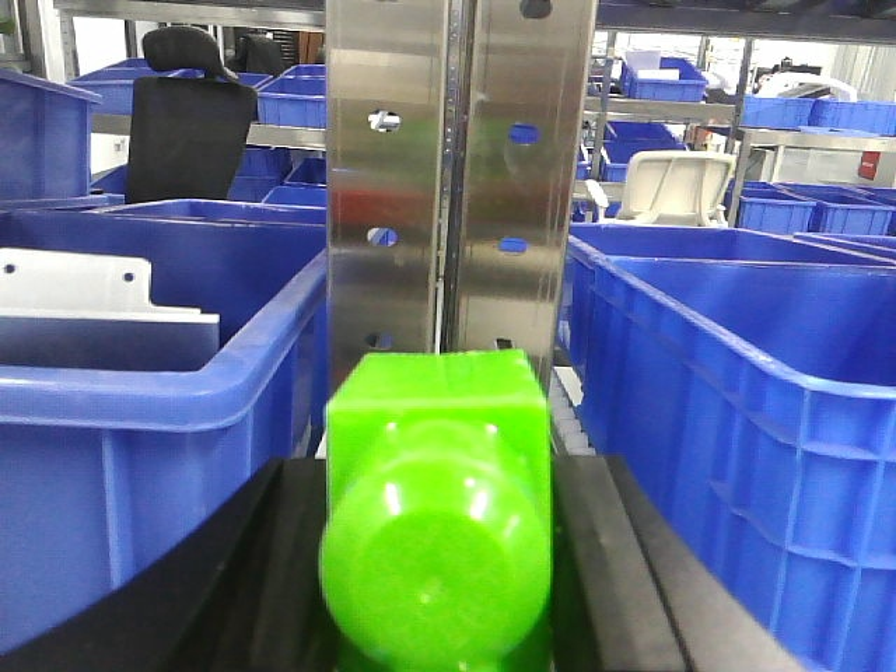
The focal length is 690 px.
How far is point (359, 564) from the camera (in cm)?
8.1
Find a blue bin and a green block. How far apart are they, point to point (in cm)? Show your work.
Blue bin: at (45, 115), depth ≈ 95.6 cm
Green block: at (437, 545), depth ≈ 8.1 cm
Offset across the image ≈ 60.2 cm
Depth offset = 95.6 − 8.1 = 87.5 cm
Distance = √(offset across the image² + depth offset²) = √(60.2² + 87.5²) = 106.2 cm
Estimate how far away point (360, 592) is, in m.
0.08
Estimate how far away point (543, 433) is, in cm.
9.5
